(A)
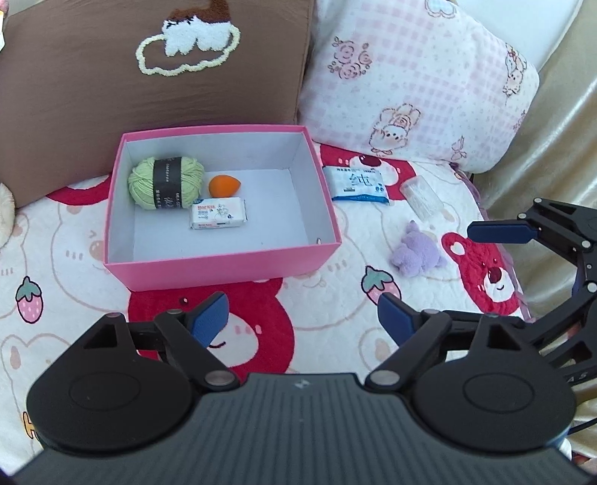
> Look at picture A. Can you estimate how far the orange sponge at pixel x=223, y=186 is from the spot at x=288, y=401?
406 millimetres
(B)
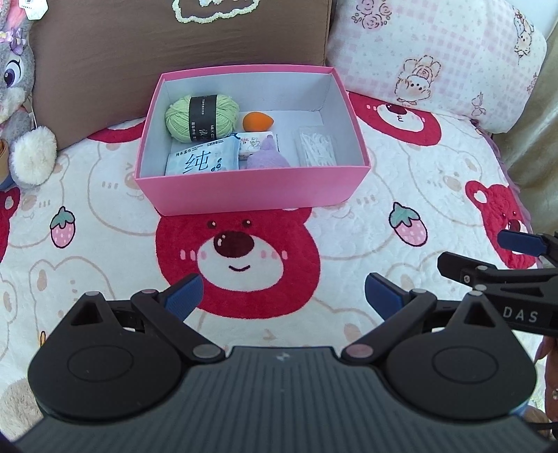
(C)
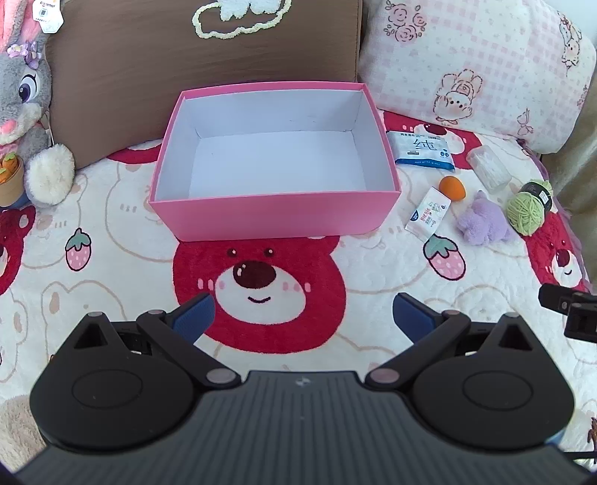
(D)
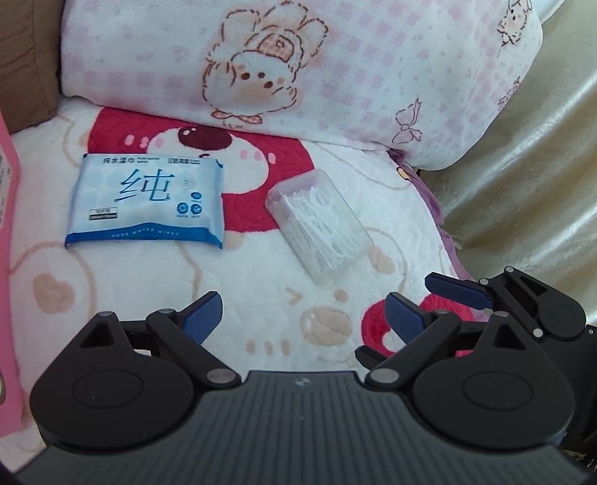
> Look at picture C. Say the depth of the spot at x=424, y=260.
371 millimetres
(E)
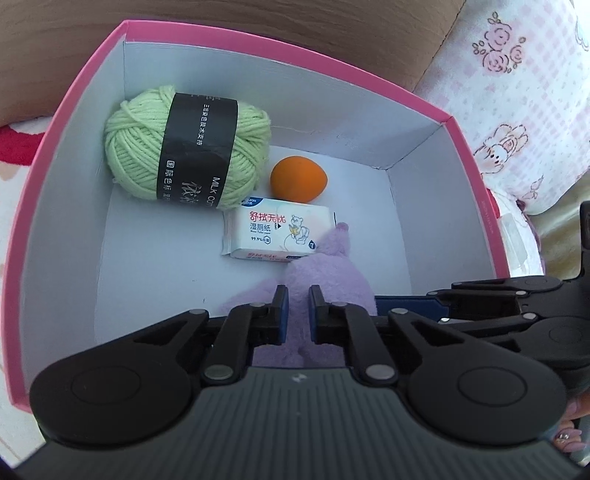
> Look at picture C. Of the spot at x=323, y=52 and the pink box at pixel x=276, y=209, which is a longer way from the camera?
the spot at x=323, y=52
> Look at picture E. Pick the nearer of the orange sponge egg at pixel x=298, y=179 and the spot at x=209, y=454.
the spot at x=209, y=454
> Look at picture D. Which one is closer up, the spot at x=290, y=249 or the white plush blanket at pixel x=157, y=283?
the white plush blanket at pixel x=157, y=283
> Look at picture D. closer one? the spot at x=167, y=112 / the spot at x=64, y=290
the spot at x=64, y=290
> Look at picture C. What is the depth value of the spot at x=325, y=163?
439 millimetres
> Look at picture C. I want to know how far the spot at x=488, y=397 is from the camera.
45 millimetres
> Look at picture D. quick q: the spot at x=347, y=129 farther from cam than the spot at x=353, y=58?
yes
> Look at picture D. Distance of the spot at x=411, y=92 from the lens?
292 millimetres
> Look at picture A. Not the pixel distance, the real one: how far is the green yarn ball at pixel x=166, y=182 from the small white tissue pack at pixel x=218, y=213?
92 millimetres
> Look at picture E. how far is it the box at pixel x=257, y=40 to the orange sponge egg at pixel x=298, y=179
108 millimetres
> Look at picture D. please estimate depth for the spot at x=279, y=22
185 millimetres
